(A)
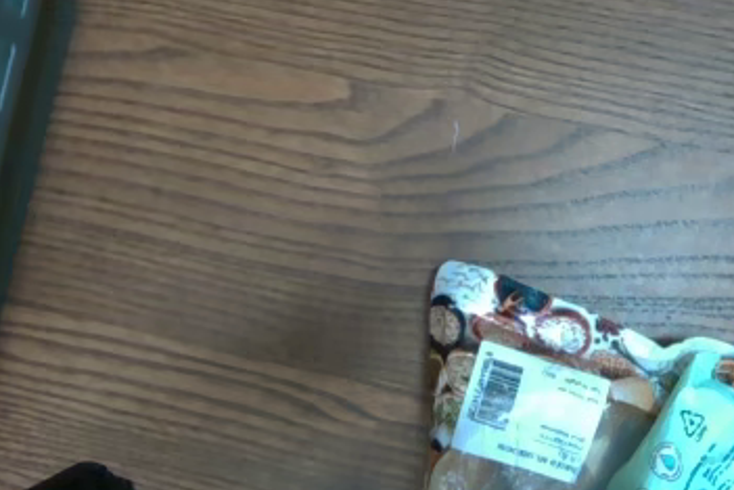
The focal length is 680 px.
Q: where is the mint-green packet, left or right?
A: Right.
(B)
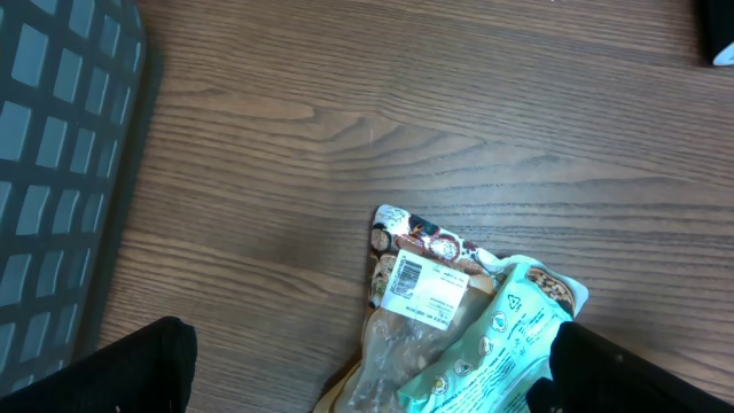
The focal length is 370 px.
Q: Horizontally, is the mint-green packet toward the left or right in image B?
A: Right.
